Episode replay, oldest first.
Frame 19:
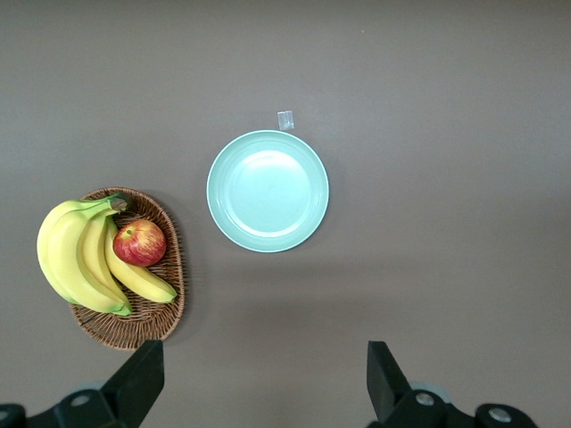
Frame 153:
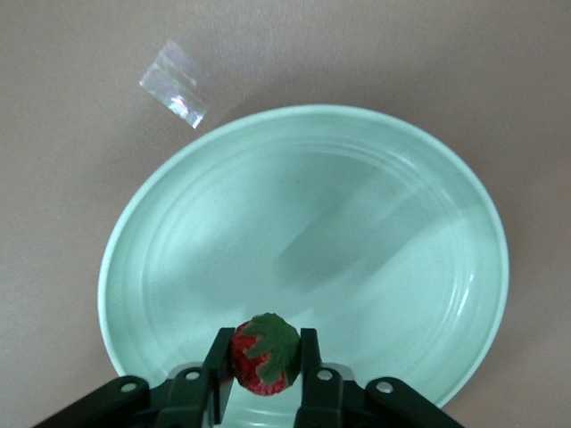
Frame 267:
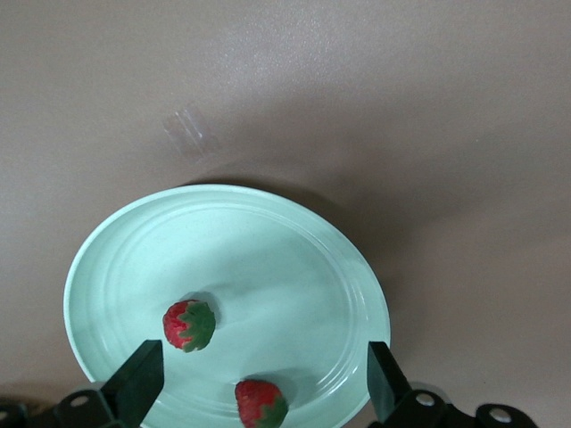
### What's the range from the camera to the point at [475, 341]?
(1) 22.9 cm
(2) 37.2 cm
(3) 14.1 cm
(1)

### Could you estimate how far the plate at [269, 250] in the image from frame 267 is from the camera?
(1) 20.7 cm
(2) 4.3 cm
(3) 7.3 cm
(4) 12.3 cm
(1)

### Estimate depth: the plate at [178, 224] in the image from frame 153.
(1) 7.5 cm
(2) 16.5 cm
(2)

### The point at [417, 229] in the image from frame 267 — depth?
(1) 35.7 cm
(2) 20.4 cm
(2)

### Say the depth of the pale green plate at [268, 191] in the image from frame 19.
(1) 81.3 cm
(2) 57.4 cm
(2)

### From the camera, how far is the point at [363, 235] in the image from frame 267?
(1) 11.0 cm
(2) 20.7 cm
(2)

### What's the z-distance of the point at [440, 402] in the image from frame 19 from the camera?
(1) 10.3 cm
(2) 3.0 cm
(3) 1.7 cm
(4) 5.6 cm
(1)

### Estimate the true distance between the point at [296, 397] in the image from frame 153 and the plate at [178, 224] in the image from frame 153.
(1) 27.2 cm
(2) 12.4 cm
(2)

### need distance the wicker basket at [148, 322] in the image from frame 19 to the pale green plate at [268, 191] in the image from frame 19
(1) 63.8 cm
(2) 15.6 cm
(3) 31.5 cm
(3)

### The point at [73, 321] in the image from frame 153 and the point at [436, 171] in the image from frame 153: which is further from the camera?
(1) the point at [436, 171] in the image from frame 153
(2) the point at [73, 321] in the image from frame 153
(2)

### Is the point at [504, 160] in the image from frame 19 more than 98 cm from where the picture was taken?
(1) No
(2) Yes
(1)

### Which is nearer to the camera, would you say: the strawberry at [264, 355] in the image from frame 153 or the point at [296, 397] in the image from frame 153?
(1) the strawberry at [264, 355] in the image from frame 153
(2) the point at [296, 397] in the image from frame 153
(1)

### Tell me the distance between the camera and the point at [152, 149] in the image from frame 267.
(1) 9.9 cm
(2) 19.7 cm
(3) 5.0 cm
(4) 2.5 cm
(2)

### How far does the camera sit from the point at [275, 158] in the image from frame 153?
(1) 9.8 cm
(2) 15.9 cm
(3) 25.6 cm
(2)

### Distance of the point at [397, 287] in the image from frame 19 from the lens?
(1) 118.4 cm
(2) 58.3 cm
(2)

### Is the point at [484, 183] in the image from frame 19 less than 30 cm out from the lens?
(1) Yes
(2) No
(2)

